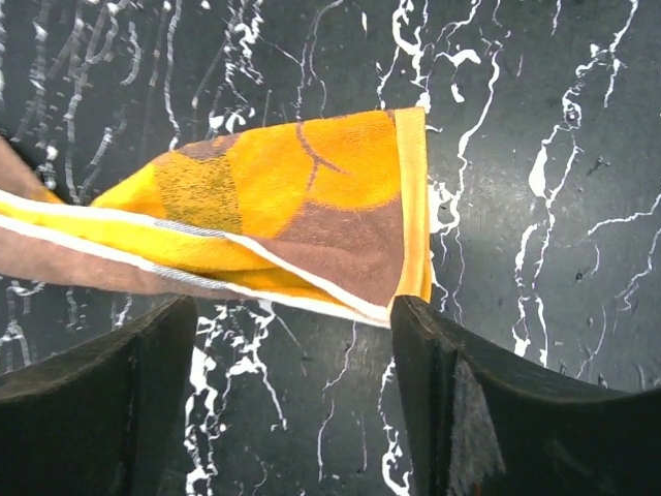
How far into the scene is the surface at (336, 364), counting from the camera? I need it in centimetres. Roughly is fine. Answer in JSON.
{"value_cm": 28}
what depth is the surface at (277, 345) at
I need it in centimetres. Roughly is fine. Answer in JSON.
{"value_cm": 28}
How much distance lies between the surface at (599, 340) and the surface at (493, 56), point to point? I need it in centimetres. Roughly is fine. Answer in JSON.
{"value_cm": 17}
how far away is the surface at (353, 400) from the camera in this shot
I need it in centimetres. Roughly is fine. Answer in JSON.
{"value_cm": 28}
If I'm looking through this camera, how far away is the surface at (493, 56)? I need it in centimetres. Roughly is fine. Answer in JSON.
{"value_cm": 25}
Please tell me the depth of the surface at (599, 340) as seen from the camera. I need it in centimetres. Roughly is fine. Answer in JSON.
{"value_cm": 25}
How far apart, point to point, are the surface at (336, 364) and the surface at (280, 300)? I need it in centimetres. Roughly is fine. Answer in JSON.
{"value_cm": 6}
